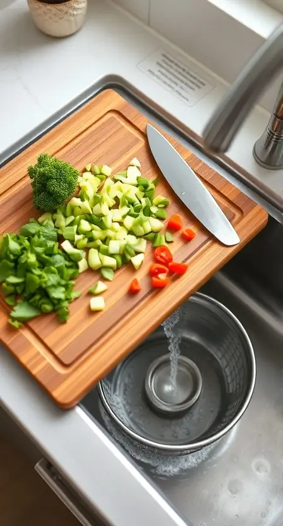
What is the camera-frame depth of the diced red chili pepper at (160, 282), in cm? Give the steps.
Edges: (151, 282), (168, 282)
Real size across the view ≈ 2.6 cm
Size in pixels = 168 - 151 = 17 px
Focal length ≈ 530 px
Distance = focal length × real size / size in pixels = 530 × 2.6 / 17 = 81.1 cm
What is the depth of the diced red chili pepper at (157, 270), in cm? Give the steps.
Edges: (149, 270), (167, 270)
Real size across the view ≈ 2.8 cm
Size in pixels = 167 - 149 = 18 px
Distance = focal length × real size / size in pixels = 530 × 2.8 / 18 = 82.4 cm
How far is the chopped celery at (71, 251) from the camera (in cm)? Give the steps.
Edges: (61, 244), (82, 258)
Real size across the view ≈ 3.9 cm
Size in pixels = √((82 - 61)² + (258 - 244)²) = 25 px
Distance = focal length × real size / size in pixels = 530 × 3.9 / 25 = 82.7 cm
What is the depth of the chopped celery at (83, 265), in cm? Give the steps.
Edges: (82, 257), (82, 272)
Real size across the view ≈ 2.2 cm
Size in pixels = 272 - 257 = 15 px
Distance = focal length × real size / size in pixels = 530 × 2.2 / 15 = 77.7 cm
